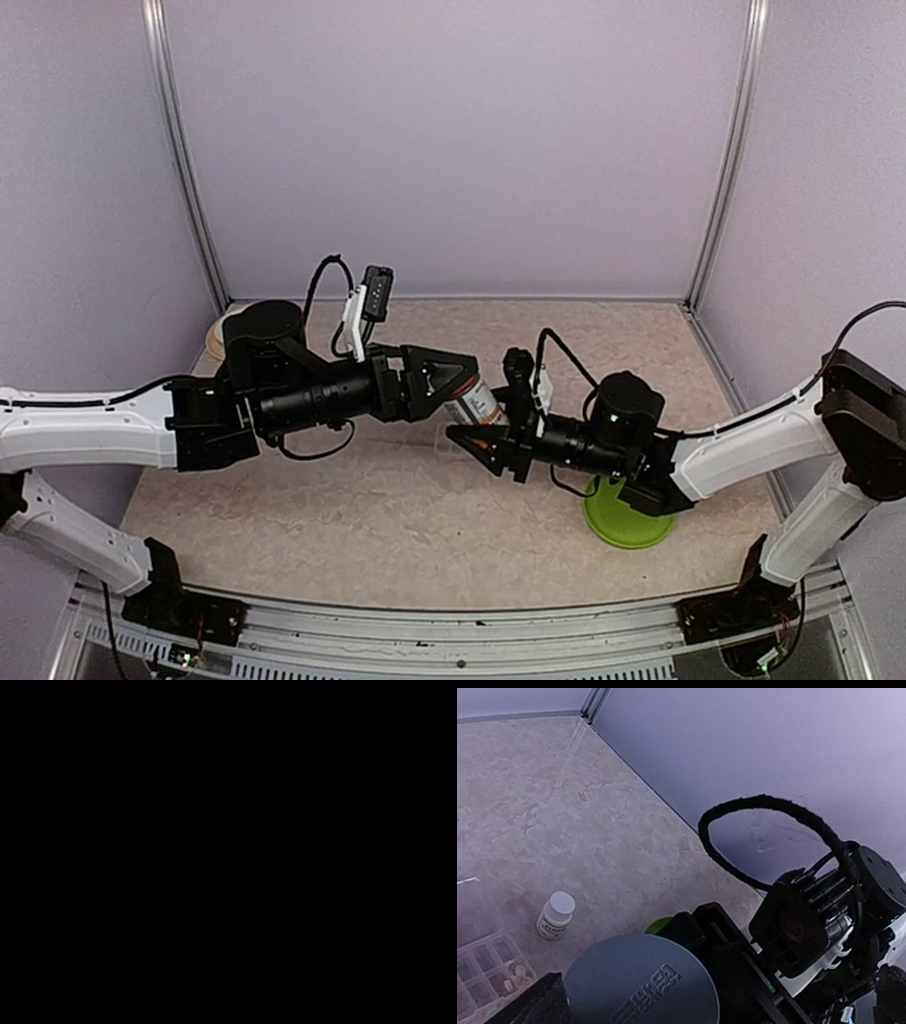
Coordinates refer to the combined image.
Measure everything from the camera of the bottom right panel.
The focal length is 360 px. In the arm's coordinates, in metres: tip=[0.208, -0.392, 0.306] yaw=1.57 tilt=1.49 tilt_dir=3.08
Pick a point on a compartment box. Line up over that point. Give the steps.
Compartment box: pixel (459, 980)
Spot straight below the gripper: (710, 1002)
Gap right in the image ≈ -0.104 m
Gap up in the image ≈ 0.091 m
Image right, in the arm's axes = (cos(yaw), sin(yaw)) = (cos(1.57), sin(1.57)) = (0.001, 1.000)
Image up, in the arm's axes = (-sin(yaw), cos(yaw)) = (-1.000, 0.001)
Move = gap right * image right + gap up * image up = -0.104 * (0.001, 1.000) + 0.091 * (-1.000, 0.001) = (-0.091, -0.104) m
Goal = tip + move = (0.208, -0.392) + (-0.091, -0.104) = (0.117, -0.496) m
Length of the move = sqrt((-0.091)^2 + (-0.104)^2) = 0.138 m
Lined up to begin with (within 0.02 m)? 0.138 >= 0.02, so no
